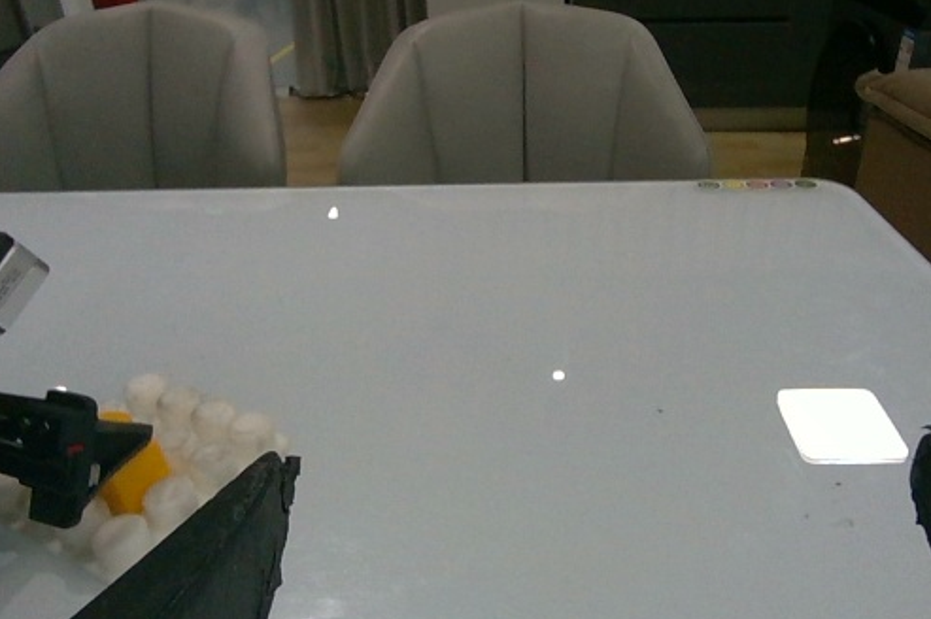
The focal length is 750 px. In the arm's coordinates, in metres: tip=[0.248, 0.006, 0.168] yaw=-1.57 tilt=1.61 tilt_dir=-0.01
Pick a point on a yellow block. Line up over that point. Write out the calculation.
Yellow block: at (135, 472)
Going straight down, the gripper lands: below the image
Gap right in the image ≈ -0.221 m
Gap up in the image ≈ 0.242 m
Image right, in the arm's axes = (cos(yaw), sin(yaw)) = (cos(-1.57), sin(-1.57)) = (0.001, -1.000)
Image up, in the arm's axes = (-sin(yaw), cos(yaw)) = (1.000, 0.001)
Move = gap right * image right + gap up * image up = -0.221 * (0.001, -1.000) + 0.242 * (1.000, 0.001) = (0.242, 0.221) m
Target = tip + move = (0.248, 0.006) + (0.242, 0.221) = (0.490, 0.227) m
Length of the move = sqrt(0.242^2 + 0.221^2) = 0.328 m
Lined up before moving (within 0.02 m)? 0.328 >= 0.02, so no
